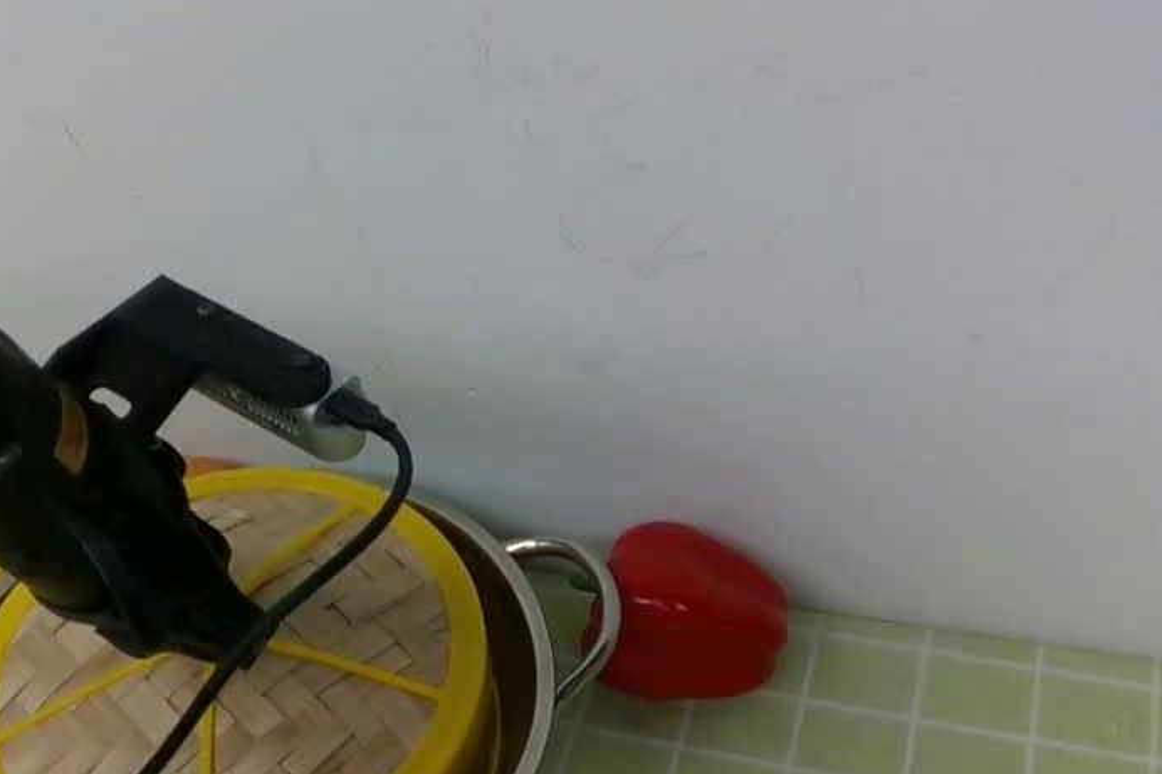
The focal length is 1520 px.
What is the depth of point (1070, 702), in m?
0.675
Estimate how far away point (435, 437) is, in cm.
73.2
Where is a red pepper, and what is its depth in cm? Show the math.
Location: (702, 635)
Opposite edges: (622, 608), (786, 618)
Span in pixels = √((786 − 622)² + (618 − 608)²) = 164 px
Real span ≈ 7.6 cm
Distance from the camera = focal length × real span / span in pixels = 1520 × 7.6 / 164 = 70.4 cm
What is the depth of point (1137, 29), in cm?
49.3
